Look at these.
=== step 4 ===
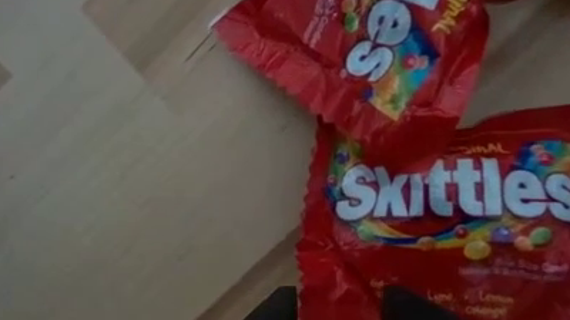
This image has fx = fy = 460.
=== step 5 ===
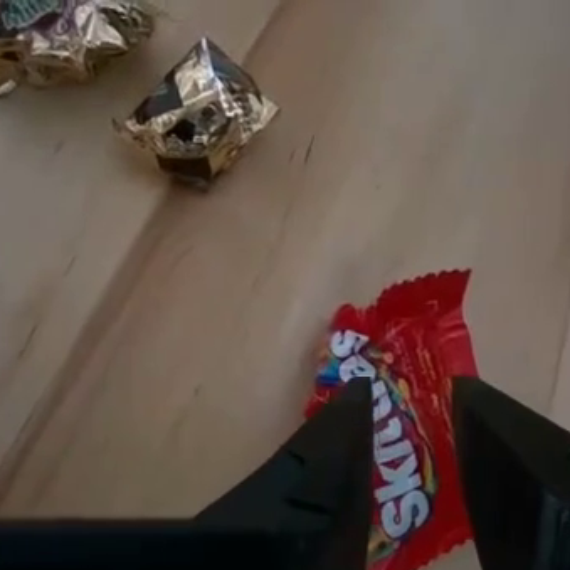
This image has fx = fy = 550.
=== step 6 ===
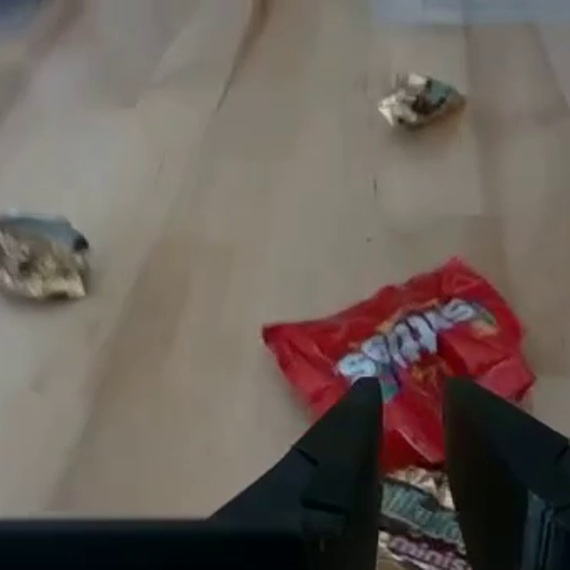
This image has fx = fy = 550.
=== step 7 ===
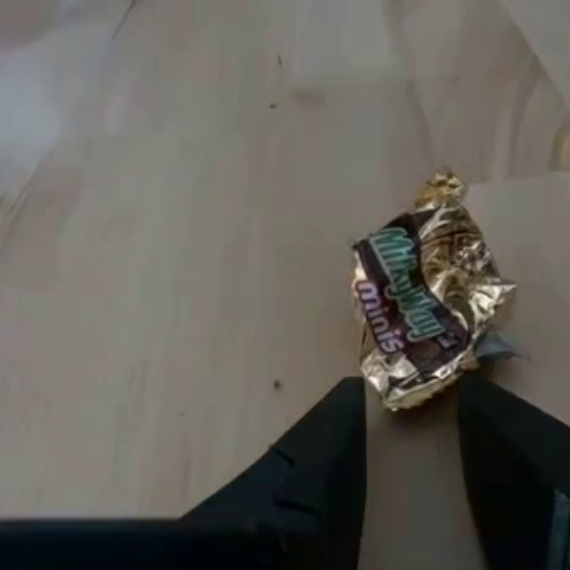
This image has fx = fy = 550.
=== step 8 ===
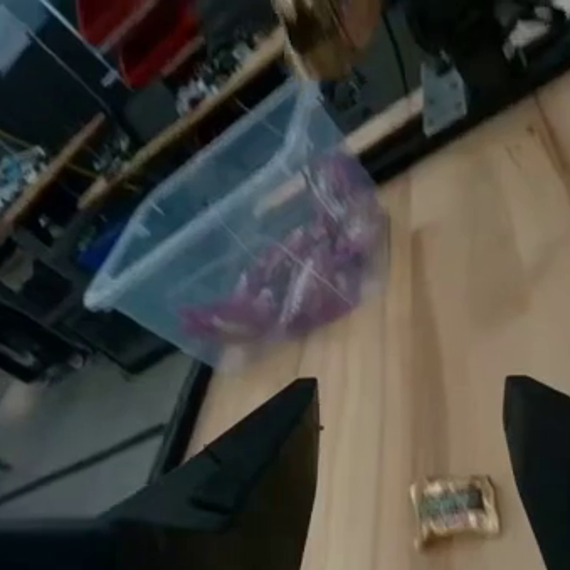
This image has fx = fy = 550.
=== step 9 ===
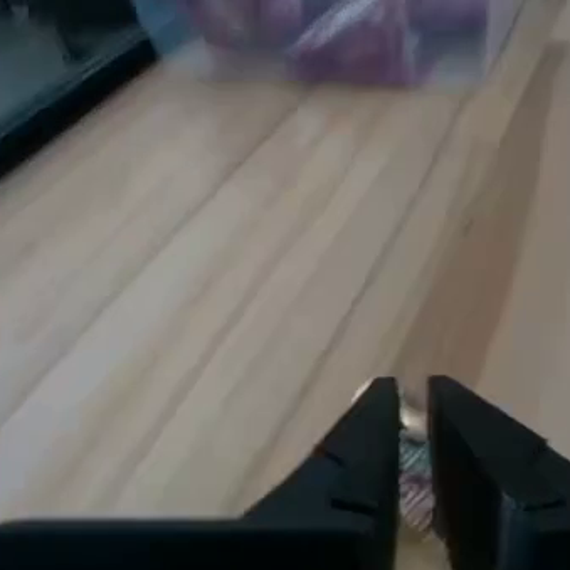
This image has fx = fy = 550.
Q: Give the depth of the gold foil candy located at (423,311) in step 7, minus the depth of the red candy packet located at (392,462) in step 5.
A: -1 inch
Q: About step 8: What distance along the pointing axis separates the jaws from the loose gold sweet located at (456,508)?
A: 5 inches
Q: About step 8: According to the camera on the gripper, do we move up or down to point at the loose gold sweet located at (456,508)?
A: Down
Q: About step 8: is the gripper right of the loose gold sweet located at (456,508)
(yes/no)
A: No
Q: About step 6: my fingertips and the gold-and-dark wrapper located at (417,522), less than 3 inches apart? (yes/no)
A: Yes
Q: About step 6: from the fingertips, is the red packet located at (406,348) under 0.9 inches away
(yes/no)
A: No
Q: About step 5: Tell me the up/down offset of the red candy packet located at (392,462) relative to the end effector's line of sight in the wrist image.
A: Down 1 inch
